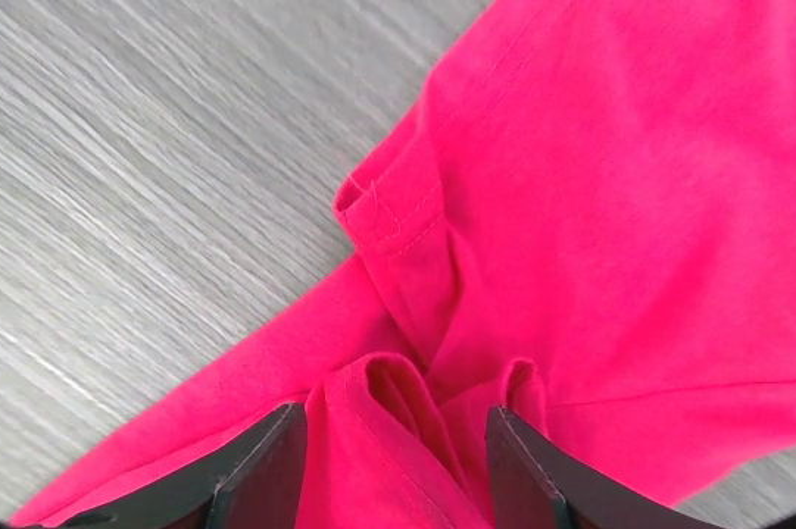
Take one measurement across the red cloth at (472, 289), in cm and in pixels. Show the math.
Actual span ≈ 14.7 cm
Endpoints: (351, 176), (690, 492)
Span in pixels = √((690 - 351)² + (492 - 176)²) = 463 px
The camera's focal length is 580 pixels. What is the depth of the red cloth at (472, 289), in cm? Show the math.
Depth = focal length × actual span / span in pixels = 580 × 14.7 / 463 = 18.4 cm
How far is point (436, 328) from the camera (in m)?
0.18
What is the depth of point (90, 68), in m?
0.18
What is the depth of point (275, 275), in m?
0.20
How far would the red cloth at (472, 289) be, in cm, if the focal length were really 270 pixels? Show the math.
Depth = focal length × actual span / span in pixels = 270 × 14.7 / 463 = 8.6 cm
